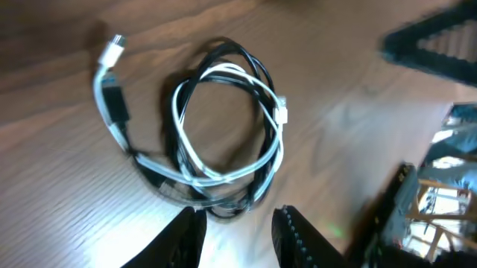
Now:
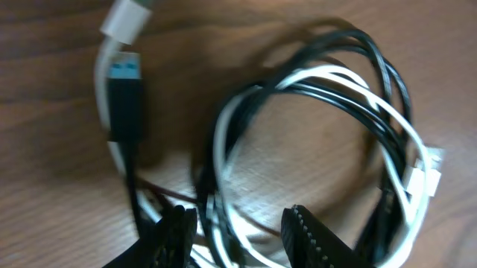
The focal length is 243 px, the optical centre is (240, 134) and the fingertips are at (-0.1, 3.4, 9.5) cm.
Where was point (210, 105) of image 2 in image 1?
[162, 95]
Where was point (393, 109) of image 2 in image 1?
[261, 82]
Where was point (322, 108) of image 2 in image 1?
[225, 88]
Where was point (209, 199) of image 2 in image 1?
[174, 150]
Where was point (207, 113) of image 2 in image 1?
[161, 100]
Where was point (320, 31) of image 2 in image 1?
[215, 45]
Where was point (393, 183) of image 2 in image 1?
[269, 120]
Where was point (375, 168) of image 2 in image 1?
[261, 117]
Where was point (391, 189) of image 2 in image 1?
[270, 125]
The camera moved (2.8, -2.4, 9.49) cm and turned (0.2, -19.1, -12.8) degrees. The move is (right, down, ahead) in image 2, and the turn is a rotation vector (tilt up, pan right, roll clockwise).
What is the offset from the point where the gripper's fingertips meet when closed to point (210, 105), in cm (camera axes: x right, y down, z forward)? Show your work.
In image 1: (162, 95)
Lens distortion: small
Corrected for the turn = (162, 95) rotated by (-0.2, 19.1, 12.8) degrees = (255, 91)
Shift in x = 255 - 210 = 45 px
Pixels from centre = 255 - 240 = 15 px
Depth = (focal length * move right - pixels from centre * move ahead) / shift = (243 * 2.8 - 15 * 9.49) / 45 = (680.4 - 142.35) / 45 = 538.05 / 45 = 12.0 cm
Right of the camera = (x - centre x) * depth / focal length = (210 - 240) * 12.0 / 243 = -1.5 cm
Down from the camera = (y - centre y) * depth / focal length = (105 - 134) * 12.0 / 243 = -1.4 cm
Offset = (right, down, depth) - fingertips = (-1.5, -1.4, 12.0) - (-0.1, 3.4, 9.5) = (-1.4, -4.8, 2.5) cm
Between the fingers? no
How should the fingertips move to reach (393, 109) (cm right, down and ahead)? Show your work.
In image 1: (261, 82)
Lens distortion: small
Corrected for the turn = (261, 82) rotated by (-0.2, 19.1, 12.8) degrees = (360, 94)
Shift in x = 360 - 393 = -33 px
Pixels from centre = 360 - 240 = 120 px
Depth = (focal length * move right - pixels from centre * move ahead) / shift = (243 * 2.8 - 120 * 9.49) / (-33) = (680.4 - 1138.8) / (-33) = -458.4 / (-33) = 13.9 cm
Right of the camera ≈ 8.9 cm
Down from the camera ≈ -1.4 cm
Offset = (right, down, depth) - fingertips = (8.9, -1.4, 13.9) - (-0.1, 3.4, 9.5) = (9.0, -4.8, 4.4) cm
Between the fingers? no
